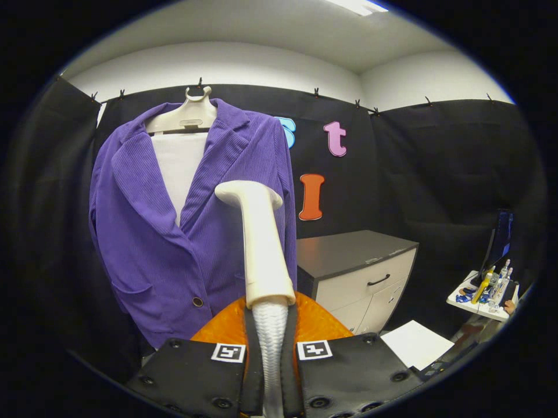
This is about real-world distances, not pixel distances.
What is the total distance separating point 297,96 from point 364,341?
1524 millimetres

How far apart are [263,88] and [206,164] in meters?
1.155

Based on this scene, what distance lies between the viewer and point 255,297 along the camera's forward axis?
101 mm

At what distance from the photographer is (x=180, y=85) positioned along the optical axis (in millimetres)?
897

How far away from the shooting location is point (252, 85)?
1057mm

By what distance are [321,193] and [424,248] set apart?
3.123ft

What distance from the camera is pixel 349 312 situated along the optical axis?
52.2cm

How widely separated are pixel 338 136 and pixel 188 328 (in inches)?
58.80

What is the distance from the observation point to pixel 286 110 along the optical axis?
114.1 centimetres

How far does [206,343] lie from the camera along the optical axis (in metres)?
0.057

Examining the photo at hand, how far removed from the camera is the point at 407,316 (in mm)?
1069

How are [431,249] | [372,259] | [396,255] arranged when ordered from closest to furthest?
[372,259], [396,255], [431,249]

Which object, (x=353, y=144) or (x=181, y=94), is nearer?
(x=181, y=94)

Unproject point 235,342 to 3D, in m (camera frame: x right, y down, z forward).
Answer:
(-0.019, 0.069, 0.064)

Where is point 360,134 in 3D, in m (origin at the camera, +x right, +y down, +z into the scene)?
(0.679, -0.710, 1.370)

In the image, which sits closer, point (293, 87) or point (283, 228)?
point (283, 228)

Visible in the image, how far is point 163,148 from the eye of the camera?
32.5 cm

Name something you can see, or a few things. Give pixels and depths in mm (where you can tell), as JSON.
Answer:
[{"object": "pale hanger", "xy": [185, 116]}, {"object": "grey-topped cabinet", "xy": [360, 272], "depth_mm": 496}, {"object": "purple corduroy jacket", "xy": [151, 233], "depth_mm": 288}, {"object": "cream steamer wand", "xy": [261, 244]}, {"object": "white side table", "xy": [481, 307]}]
